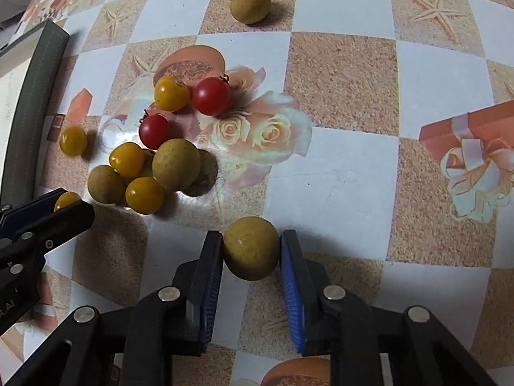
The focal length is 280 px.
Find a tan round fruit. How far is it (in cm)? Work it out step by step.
Location: (250, 248)
Endpoints: (250, 216), (252, 281)
Apparent size = √((252 - 250)² + (281 - 216)²) = 65 px
True size ≈ 2.7 cm
Depth = focal length × true size / apparent size = 280 × 2.7 / 65 = 11.6 cm
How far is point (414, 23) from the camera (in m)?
0.144
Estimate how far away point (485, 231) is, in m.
0.110
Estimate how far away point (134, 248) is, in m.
0.162
